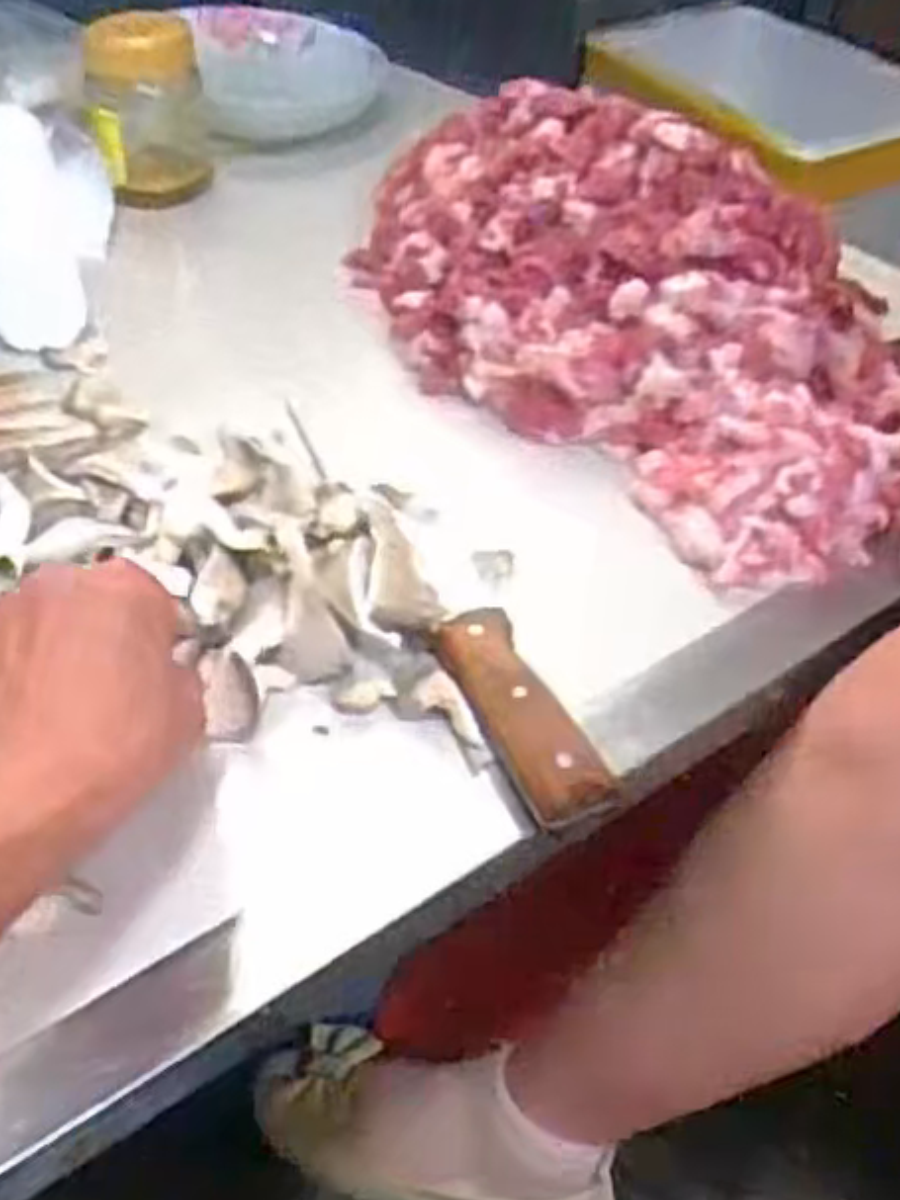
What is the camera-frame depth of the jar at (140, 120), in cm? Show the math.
Opposite edges: (129, 11), (161, 207)
Actual size across the line of sight ≈ 13.1 cm
Size in the image = √((161 - 129)² + (207 - 11)²) = 199 px
Focal length ≈ 1270 px
Distance from the camera = focal length · actual size / size in the image = 1270 · 13.1 / 199 = 83.6 cm
